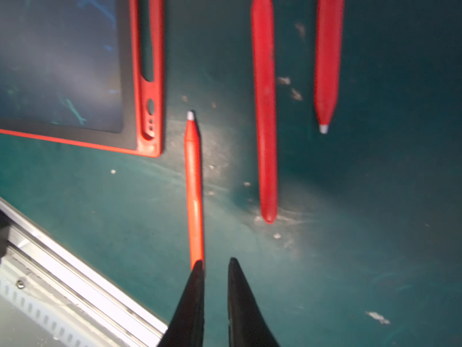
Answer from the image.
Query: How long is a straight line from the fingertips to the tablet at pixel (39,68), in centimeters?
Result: about 16 cm
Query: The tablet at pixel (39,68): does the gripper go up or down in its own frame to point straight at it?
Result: up
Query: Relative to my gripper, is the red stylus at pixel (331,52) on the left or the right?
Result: right
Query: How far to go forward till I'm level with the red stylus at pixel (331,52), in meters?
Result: about 0.03 m
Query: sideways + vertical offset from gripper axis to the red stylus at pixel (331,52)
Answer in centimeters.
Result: right by 5 cm; up by 9 cm
